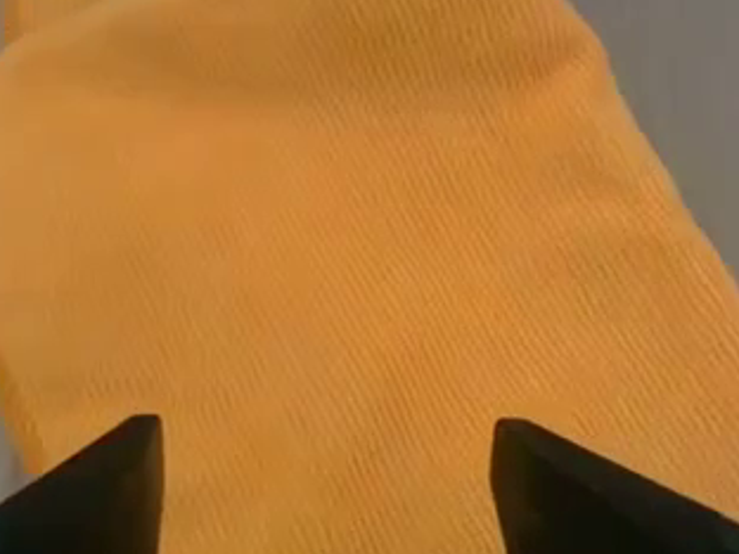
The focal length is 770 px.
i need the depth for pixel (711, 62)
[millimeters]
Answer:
Around 228 mm.
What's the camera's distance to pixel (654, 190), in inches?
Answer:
Around 8.0 in.
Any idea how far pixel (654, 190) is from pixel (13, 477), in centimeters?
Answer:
Around 16.6 cm.
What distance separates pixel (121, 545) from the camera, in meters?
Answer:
Around 0.080 m.
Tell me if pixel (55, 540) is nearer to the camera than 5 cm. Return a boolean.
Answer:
False
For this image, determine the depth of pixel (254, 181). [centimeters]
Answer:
Around 18.8 cm.
